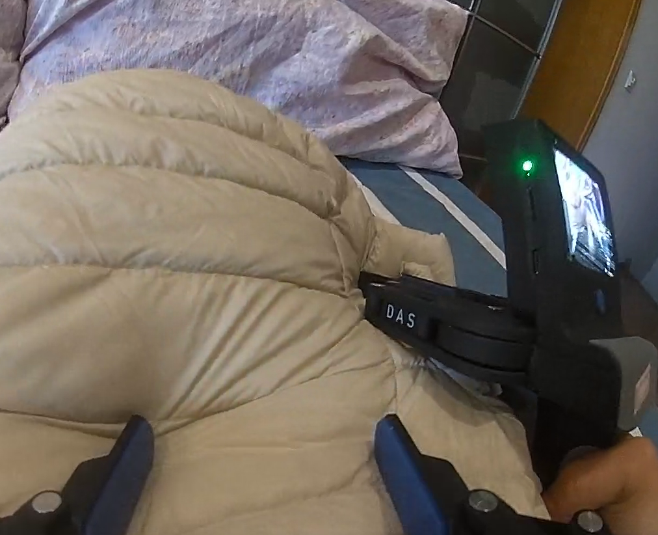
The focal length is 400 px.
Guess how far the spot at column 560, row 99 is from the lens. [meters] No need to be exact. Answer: 1.21 meters from the camera.
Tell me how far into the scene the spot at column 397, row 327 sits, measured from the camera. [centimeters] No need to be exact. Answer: It's about 16 centimeters away.
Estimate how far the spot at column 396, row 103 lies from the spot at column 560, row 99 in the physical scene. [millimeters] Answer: Roughly 1159 millimeters in a straight line.
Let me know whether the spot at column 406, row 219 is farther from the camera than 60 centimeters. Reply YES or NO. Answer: NO.
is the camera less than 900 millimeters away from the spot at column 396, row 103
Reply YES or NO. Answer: YES.
